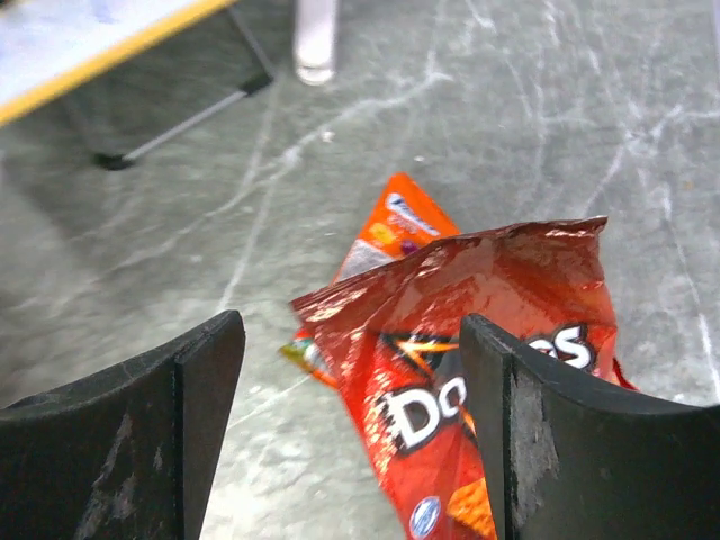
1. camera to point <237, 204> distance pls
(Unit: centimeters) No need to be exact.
34 cm, roughly.
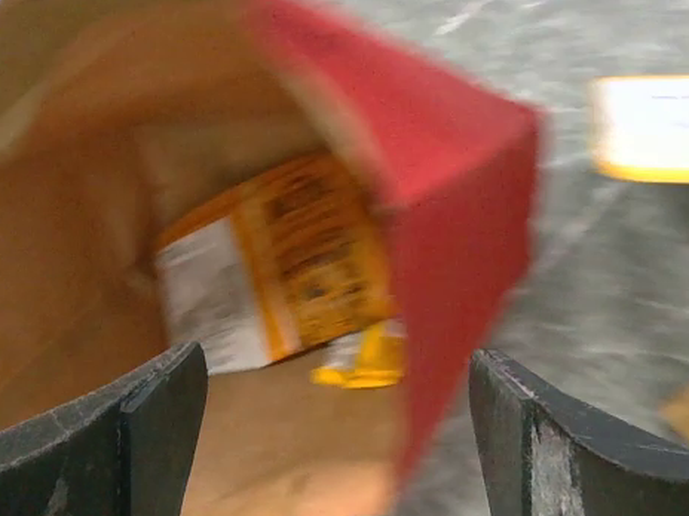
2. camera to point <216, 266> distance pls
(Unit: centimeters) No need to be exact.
43 cm, roughly.
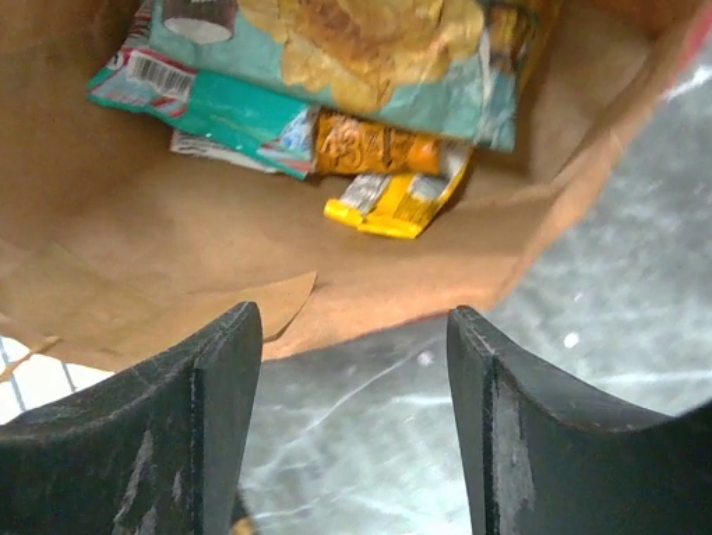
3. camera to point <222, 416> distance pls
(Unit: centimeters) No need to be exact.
11 cm, roughly.
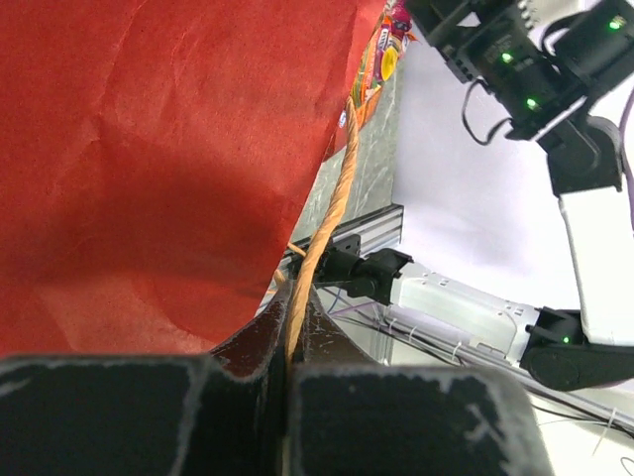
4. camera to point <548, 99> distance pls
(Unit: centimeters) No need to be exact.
37 cm, roughly.
